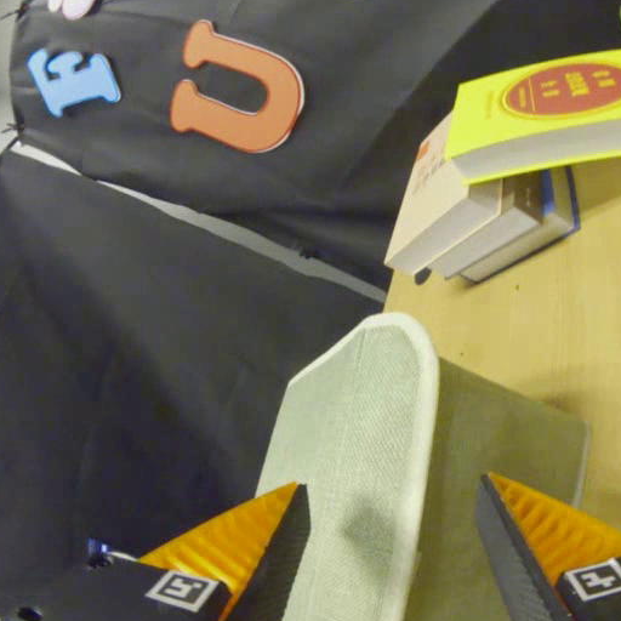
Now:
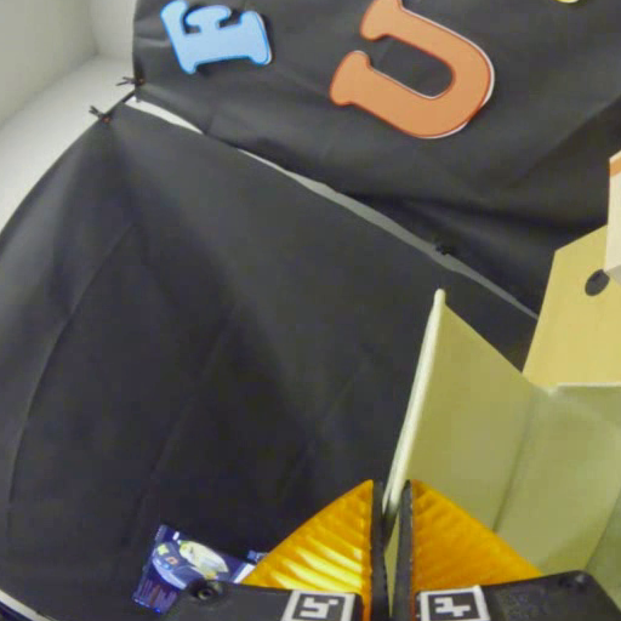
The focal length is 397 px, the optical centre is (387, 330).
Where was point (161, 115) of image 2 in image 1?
[40, 158]
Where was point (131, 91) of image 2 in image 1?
[15, 137]
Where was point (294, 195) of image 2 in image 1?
[158, 223]
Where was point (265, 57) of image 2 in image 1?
[115, 95]
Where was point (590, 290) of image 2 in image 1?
[418, 280]
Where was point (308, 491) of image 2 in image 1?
[213, 498]
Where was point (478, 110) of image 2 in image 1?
[296, 119]
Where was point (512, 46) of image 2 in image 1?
[315, 50]
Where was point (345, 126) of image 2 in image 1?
[190, 151]
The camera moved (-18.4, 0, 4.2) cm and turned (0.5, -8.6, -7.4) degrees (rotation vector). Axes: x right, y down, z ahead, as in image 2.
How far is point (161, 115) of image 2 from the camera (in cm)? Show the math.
Match in image 1: (40, 158)
Lens distortion: too large to triangulate
Depth ≈ 89.1 cm
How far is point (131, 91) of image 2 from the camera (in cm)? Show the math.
Match in image 1: (15, 137)
Lens distortion: too large to triangulate
Depth ≈ 88.2 cm
